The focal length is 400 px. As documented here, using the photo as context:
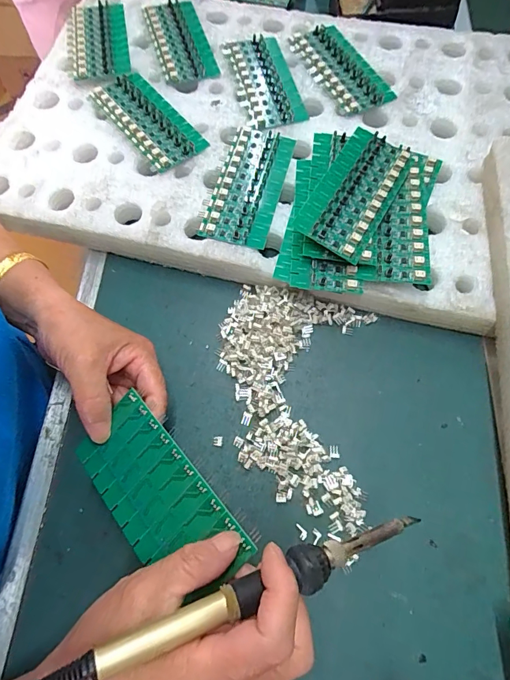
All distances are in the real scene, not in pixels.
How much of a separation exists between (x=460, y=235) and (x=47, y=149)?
0.419 meters

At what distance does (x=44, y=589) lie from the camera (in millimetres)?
288

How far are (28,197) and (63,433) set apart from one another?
23.5cm

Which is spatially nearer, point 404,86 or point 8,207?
point 8,207

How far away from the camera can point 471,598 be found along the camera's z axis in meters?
0.293

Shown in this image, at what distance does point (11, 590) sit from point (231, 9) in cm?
65.7

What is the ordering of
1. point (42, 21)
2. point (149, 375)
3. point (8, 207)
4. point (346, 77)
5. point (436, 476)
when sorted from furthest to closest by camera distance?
point (42, 21), point (346, 77), point (8, 207), point (436, 476), point (149, 375)

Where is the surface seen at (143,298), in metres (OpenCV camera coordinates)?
(-0.107, -0.039, 0.389)

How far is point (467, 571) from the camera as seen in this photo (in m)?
0.300

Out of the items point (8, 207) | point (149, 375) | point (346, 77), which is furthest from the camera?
point (346, 77)

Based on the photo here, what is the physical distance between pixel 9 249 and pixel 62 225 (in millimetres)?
75

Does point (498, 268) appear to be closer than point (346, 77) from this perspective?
Yes

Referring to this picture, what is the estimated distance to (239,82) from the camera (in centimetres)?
45.6

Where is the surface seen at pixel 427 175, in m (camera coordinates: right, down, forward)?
(0.166, -0.158, 0.400)

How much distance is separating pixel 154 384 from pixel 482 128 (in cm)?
41.7

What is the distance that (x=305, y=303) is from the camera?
379 mm

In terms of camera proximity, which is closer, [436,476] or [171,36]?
[436,476]

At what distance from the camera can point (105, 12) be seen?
19.76 inches

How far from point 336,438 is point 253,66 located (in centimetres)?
41.5

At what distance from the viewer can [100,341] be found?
0.285 m

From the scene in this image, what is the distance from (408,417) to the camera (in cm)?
34.8

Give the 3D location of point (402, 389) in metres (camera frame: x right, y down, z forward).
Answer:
(0.130, 0.044, 0.358)

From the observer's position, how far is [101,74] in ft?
1.475
